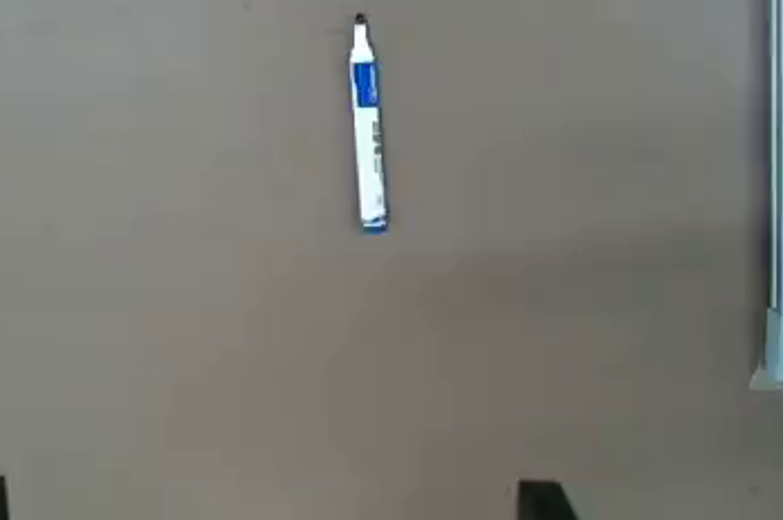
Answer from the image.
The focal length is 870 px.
Operator: Tell me the horizontal and vertical moves to align the end effector with the marker. Give it in centimeters. No need to be exact.
Robot: right: 3; up: 10
Operator: Depth estimate for the marker, please. Give it in centimeters. No need to be exact.
Robot: 54
